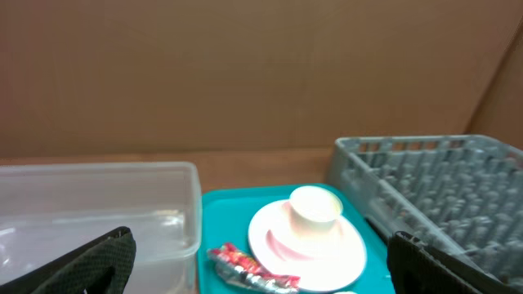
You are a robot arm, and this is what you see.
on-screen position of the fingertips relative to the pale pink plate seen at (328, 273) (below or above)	above
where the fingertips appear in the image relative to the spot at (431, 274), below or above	above
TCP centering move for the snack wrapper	left 2.9 cm / down 23.4 cm
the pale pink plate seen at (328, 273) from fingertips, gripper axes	right 9.6 cm / down 26.5 cm / forward 19.6 cm
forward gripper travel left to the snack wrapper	17.6 cm
